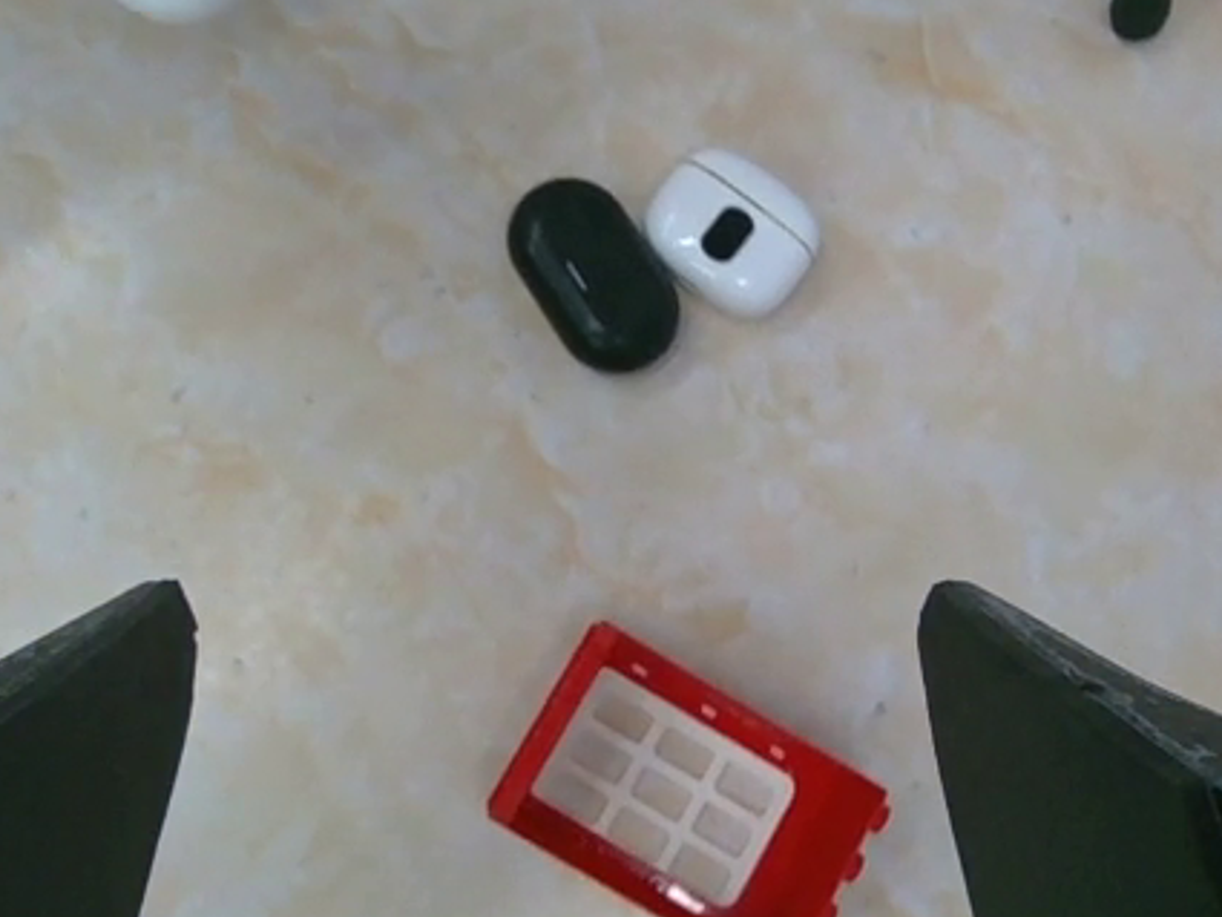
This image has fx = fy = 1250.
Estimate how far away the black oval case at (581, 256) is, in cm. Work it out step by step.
Real size ≈ 6.5 cm
Edges: (536, 188), (651, 360)
Size in the image = √((651 - 536)² + (360 - 188)²) = 207 px
Depth = focal length · real size / size in the image = 1250 · 6.5 / 207 = 39.3 cm
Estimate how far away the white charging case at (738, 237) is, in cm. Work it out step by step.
Real size ≈ 5.2 cm
Edges: (668, 181), (796, 283)
Size in the image = √((796 - 668)² + (283 - 181)²) = 164 px
Depth = focal length · real size / size in the image = 1250 · 5.2 / 164 = 39.6 cm
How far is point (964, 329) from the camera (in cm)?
41.9
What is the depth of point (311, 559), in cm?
38.5
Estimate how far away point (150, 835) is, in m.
0.133
